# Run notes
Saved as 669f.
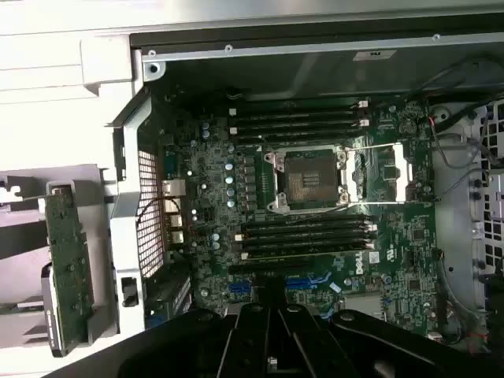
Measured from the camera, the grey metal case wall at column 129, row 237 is 8.0 inches away.
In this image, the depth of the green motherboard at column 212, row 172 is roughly 13.9 inches.
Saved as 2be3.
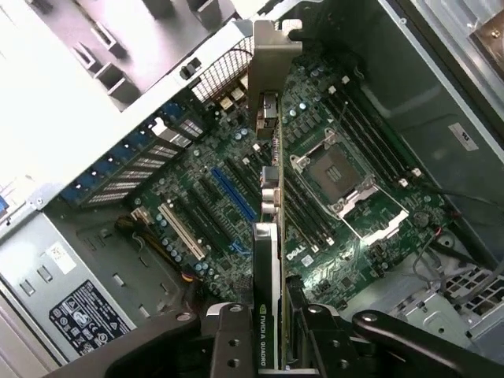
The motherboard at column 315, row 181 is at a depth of 15.7 inches.
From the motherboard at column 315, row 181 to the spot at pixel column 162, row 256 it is 8.7 inches.
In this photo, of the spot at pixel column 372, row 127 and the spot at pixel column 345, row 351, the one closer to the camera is the spot at pixel column 345, row 351.
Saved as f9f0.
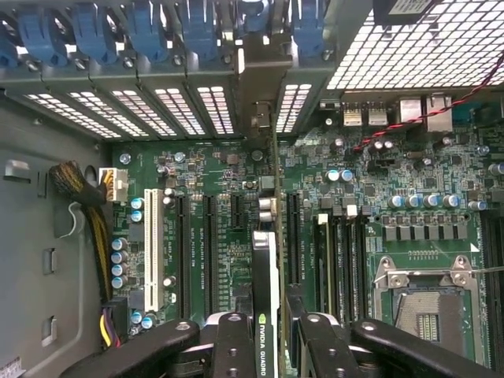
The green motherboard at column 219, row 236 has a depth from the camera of 9.2 inches.
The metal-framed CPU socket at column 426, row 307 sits 8.9 inches from the camera.
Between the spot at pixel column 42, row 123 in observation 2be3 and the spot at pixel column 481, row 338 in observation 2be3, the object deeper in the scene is the spot at pixel column 42, row 123 in observation 2be3.
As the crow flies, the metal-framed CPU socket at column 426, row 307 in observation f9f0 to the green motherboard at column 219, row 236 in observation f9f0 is 6.3 inches.
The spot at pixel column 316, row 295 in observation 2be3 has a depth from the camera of 15.9 inches.
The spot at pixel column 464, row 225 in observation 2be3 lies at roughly 15.6 inches from the camera.
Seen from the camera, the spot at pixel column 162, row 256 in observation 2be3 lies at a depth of 15.8 inches.
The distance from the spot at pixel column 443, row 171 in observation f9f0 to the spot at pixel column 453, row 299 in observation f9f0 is 3.7 inches.
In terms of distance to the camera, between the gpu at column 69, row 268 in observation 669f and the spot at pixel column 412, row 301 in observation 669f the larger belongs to the spot at pixel column 412, row 301 in observation 669f.
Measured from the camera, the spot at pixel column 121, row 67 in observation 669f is 7.9 inches away.
